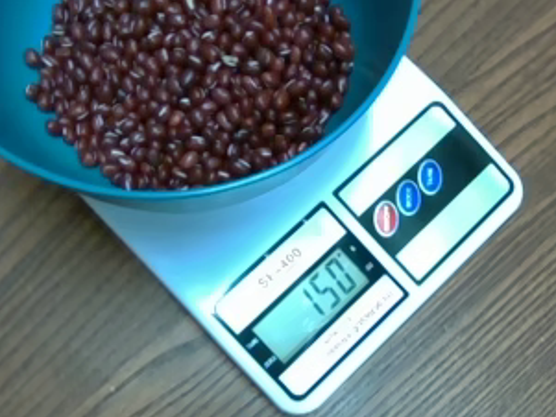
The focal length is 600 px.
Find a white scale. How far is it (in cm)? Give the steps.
Location: (302, 270)
Endpoints: (192, 313), (437, 86)
Size in pixels = sqrt((437 - 192)**2 + (313 - 86)**2) = 334 px
True size ~ 15.3 cm
Distance from the camera = focal length * true size / size in pixels = 600 * 15.3 / 334 = 27.5 cm
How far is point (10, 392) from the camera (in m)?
0.259
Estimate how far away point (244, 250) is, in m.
0.257
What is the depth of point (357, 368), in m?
0.270
